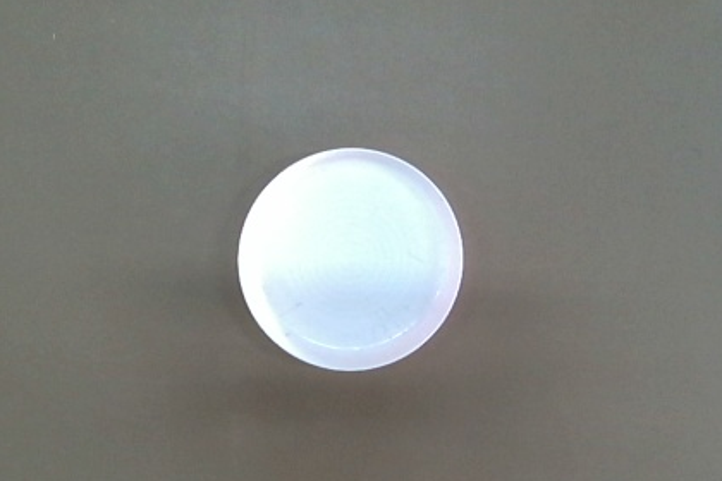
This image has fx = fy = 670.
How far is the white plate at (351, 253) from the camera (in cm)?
55.5
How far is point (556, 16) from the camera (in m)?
0.523
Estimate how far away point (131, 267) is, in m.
0.565
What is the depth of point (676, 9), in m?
0.522
